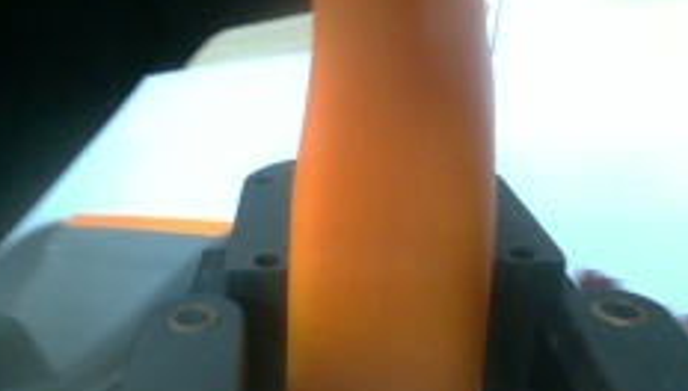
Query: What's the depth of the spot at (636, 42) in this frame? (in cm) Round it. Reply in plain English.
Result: Somewhere near 33 centimetres.
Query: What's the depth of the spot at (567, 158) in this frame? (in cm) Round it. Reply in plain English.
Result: Somewhere near 30 centimetres.
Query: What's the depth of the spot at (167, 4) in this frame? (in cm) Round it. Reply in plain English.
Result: Somewhere near 145 centimetres.
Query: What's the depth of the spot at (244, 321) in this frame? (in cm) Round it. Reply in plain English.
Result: Somewhere near 7 centimetres.
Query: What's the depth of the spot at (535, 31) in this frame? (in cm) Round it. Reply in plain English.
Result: Somewhere near 38 centimetres.
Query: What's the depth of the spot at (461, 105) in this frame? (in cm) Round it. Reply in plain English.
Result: Somewhere near 7 centimetres.
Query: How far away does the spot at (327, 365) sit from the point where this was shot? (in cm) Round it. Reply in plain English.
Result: Approximately 7 centimetres.
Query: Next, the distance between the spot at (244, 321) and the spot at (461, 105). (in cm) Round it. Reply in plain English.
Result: My estimate is 3 centimetres.
